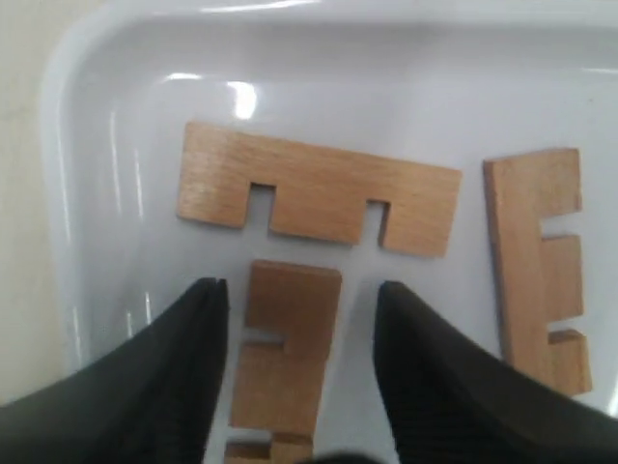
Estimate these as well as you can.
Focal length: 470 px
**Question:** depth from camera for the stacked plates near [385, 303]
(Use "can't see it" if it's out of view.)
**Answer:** can't see it

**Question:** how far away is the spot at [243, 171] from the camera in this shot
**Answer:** ~12.5 cm

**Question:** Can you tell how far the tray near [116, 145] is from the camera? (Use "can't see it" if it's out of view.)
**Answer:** ~12.4 cm

